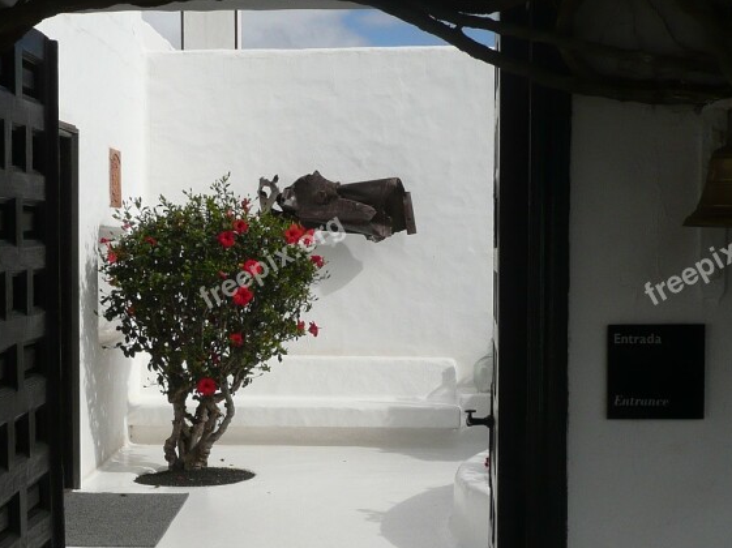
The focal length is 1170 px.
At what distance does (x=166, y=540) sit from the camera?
5.83m

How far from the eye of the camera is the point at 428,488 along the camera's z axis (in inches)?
278

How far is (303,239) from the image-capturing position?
8.73m

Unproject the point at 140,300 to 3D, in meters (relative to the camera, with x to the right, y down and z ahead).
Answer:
(-1.36, 0.16, 7.00)

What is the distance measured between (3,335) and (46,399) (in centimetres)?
44

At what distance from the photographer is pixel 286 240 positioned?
7265 millimetres

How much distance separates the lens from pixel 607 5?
2.75 metres

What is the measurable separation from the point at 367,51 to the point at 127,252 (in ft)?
10.0

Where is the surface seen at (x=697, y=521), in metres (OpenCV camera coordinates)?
(0.79, 0.59, 2.81)

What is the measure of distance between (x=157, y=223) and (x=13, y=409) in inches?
158

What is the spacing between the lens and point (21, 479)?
319cm

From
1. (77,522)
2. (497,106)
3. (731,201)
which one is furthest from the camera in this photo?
(77,522)

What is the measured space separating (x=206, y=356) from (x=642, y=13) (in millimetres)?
4745

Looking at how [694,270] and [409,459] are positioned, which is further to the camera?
[409,459]

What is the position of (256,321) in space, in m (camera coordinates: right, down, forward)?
(-0.68, 0.29, 7.19)

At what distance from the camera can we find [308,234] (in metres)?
7.83

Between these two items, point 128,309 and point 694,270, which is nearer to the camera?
point 694,270

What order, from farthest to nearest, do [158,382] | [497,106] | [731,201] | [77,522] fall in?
1. [158,382]
2. [77,522]
3. [497,106]
4. [731,201]

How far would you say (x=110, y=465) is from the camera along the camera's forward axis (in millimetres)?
7506

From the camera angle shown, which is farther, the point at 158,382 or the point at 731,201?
the point at 158,382

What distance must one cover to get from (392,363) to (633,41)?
21.0ft

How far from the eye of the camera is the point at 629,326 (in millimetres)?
2783

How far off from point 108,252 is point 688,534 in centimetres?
499
